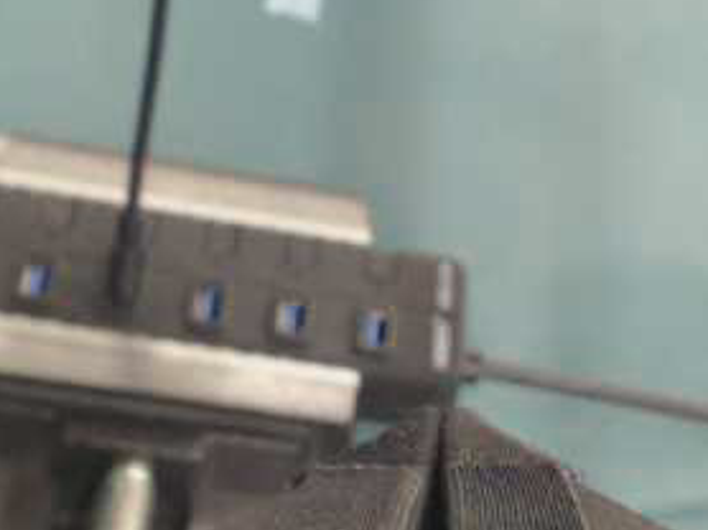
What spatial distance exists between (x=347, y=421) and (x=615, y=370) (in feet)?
0.437

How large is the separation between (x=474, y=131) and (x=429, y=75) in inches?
1.22

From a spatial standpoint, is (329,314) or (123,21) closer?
(329,314)

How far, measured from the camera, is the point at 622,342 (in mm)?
498

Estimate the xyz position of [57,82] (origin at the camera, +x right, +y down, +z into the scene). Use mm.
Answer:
(-96, -59, 541)

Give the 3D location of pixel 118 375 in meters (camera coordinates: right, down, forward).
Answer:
(-0.054, 0.026, 0.379)

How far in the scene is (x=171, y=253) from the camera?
0.409 meters

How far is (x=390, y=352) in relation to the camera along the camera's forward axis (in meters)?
0.399

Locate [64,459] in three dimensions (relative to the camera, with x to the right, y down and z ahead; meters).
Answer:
(-0.068, 0.046, 0.387)

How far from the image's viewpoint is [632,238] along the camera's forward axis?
0.534 meters

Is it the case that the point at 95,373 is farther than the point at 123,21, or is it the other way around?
the point at 123,21

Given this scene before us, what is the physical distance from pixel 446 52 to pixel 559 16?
0.056m

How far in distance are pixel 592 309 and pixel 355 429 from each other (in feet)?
0.380

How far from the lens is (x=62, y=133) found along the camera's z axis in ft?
1.719

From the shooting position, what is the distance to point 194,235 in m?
0.415

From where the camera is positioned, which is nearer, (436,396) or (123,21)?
(436,396)

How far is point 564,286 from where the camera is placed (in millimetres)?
512

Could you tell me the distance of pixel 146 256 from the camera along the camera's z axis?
1.336ft

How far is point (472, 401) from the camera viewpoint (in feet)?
1.545

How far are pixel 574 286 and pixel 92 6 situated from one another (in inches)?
7.67

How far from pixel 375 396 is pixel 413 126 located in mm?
176
